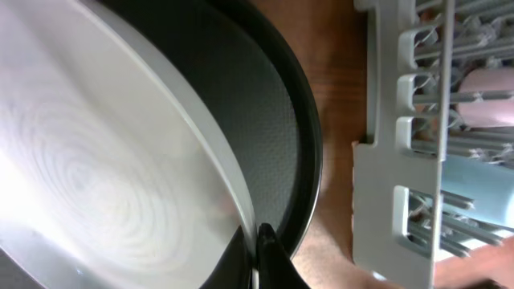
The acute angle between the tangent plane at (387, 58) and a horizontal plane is 72°.
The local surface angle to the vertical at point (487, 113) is 7°.
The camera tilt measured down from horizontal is 68°.
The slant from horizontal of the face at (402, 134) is 24°.
